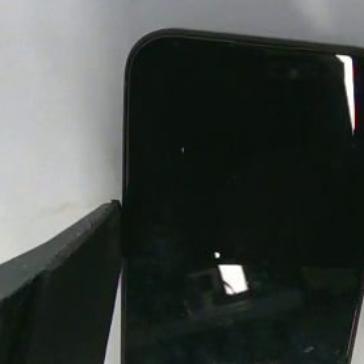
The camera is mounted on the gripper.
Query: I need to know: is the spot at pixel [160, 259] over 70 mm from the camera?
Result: Yep.
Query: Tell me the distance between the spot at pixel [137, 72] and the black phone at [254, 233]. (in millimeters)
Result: 54 mm.
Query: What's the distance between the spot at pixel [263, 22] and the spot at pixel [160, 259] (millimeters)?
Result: 73 mm.
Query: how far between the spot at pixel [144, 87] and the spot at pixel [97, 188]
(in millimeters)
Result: 41 mm.
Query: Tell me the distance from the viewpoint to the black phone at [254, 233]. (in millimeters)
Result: 144 mm.
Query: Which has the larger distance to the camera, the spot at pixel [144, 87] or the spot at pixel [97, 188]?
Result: The spot at pixel [97, 188].
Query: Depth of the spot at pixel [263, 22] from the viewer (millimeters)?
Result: 134 mm.
